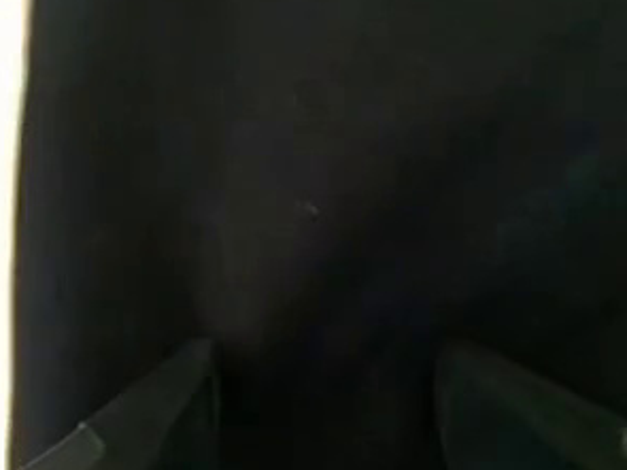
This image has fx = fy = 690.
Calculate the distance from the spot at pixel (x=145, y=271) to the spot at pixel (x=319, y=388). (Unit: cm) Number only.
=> 4
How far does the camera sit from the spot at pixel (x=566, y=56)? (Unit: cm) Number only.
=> 11
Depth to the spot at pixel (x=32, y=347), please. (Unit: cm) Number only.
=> 12
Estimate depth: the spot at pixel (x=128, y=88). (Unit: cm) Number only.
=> 13
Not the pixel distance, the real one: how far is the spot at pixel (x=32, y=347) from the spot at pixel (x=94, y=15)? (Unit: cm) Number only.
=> 6
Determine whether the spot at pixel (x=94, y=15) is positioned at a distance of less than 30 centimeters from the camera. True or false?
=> true
